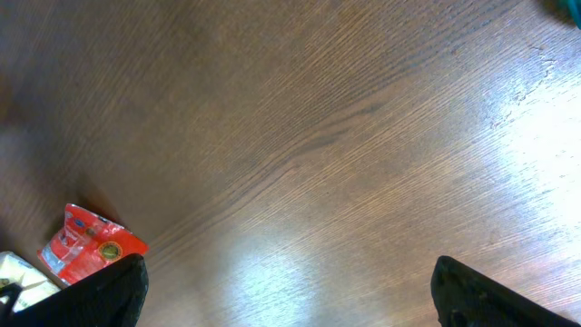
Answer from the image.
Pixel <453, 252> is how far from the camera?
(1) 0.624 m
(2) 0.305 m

2

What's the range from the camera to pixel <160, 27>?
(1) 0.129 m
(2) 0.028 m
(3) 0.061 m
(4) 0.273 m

4

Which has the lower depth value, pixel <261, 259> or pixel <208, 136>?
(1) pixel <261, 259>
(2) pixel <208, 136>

2

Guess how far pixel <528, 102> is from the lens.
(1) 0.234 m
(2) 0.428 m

1

